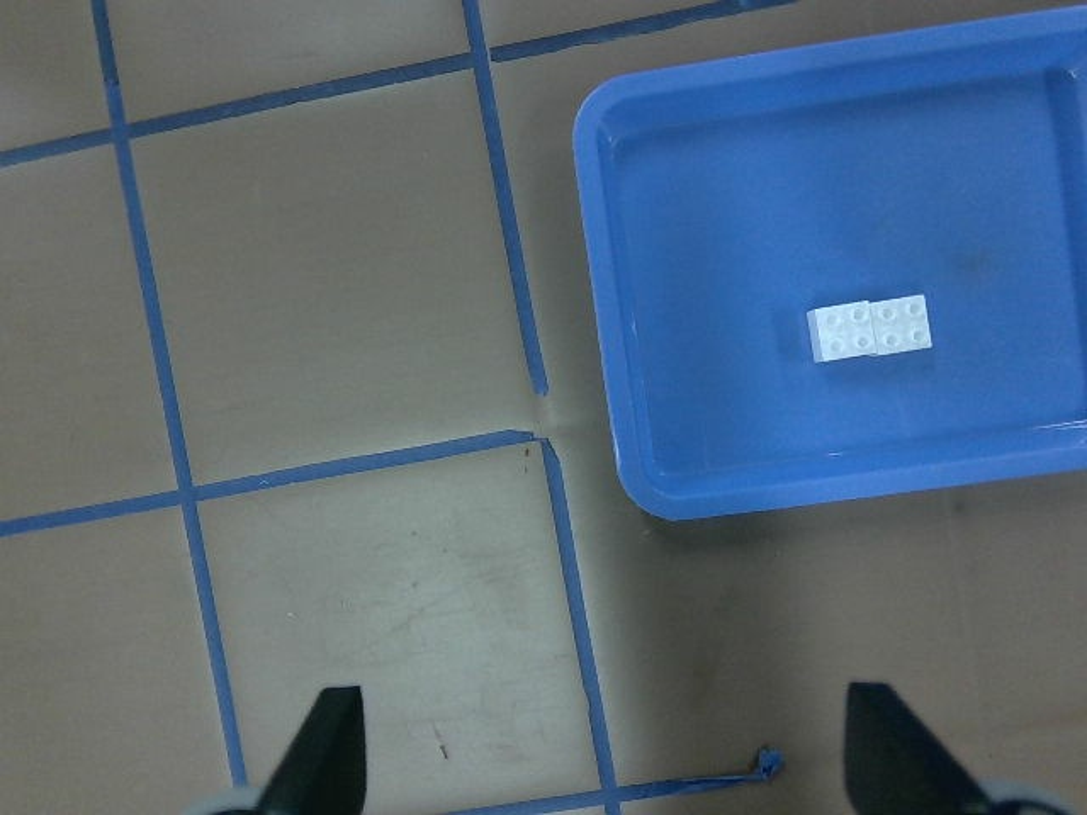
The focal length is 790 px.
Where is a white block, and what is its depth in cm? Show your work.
Position in the image: (901, 321)
Edges: (874, 329), (926, 321)
Span in pixels = √((926 - 874)² + (329 - 321)²) = 53 px
True span ≈ 3.1 cm
Distance from the camera = focal length × true span / span in pixels = 790 × 3.1 / 53 = 46.2 cm
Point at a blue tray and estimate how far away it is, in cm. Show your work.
Position in the image: (765, 187)
Edges: (826, 45), (884, 493)
Span in pixels = √((884 - 826)² + (493 - 45)²) = 452 px
True span ≈ 26.7 cm
Distance from the camera = focal length × true span / span in pixels = 790 × 26.7 / 452 = 46.7 cm
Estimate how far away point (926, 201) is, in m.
0.487
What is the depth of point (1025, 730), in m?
0.492
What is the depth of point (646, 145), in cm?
49.6
